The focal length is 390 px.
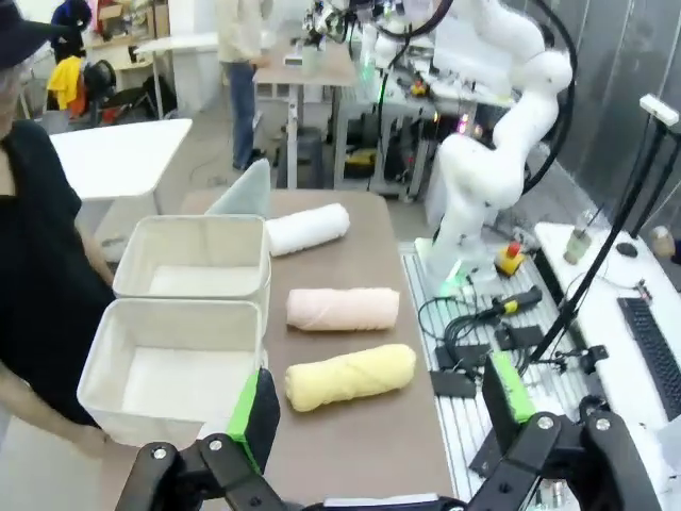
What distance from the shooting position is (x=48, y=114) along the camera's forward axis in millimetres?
2695

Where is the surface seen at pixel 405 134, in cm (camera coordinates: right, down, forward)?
(51.2, -94.6, 280.1)

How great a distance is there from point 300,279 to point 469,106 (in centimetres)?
186.4

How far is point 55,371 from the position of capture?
58.5cm

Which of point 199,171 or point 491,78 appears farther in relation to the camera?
point 199,171

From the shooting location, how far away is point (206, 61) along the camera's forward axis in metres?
3.452

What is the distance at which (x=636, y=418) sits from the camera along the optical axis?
702 mm

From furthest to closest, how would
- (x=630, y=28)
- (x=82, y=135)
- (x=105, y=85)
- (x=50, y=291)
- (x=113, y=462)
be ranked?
(x=105, y=85) → (x=630, y=28) → (x=82, y=135) → (x=50, y=291) → (x=113, y=462)

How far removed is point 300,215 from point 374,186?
1.838 m

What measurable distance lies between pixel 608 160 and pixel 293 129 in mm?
2649

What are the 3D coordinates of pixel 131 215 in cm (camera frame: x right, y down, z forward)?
(-146.8, -31.0, 245.8)

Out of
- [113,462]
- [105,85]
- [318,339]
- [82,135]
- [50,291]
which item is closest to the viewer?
[113,462]

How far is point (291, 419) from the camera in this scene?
2.036ft

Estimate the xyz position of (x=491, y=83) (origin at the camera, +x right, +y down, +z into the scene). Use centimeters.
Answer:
(96.3, -110.9, 213.5)

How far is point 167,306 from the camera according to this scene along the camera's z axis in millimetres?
619

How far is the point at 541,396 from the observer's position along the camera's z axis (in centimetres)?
83.1

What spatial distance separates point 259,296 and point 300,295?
0.334 ft

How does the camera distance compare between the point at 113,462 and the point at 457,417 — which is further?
the point at 457,417

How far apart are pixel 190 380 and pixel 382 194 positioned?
2.343 meters

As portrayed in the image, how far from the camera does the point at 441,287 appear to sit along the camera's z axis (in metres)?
1.077

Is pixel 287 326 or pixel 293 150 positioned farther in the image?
pixel 293 150

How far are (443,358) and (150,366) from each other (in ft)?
2.161

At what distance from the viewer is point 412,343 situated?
76.3 centimetres
